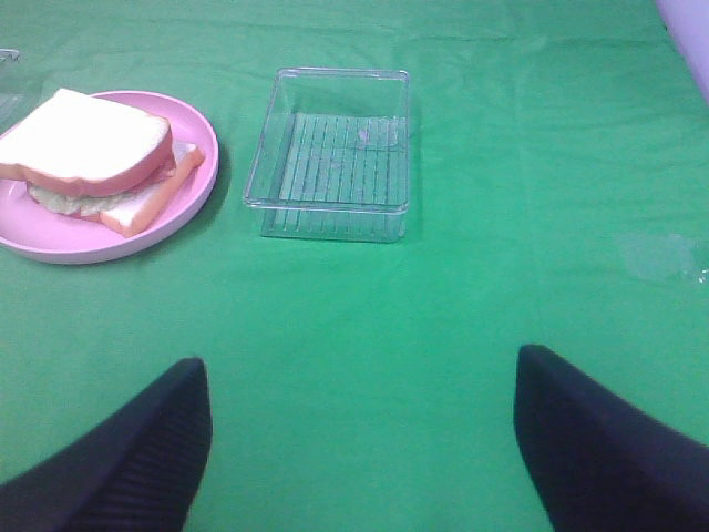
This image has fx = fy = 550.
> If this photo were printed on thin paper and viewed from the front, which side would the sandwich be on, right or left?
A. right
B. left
B
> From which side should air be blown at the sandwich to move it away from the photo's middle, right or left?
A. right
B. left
A
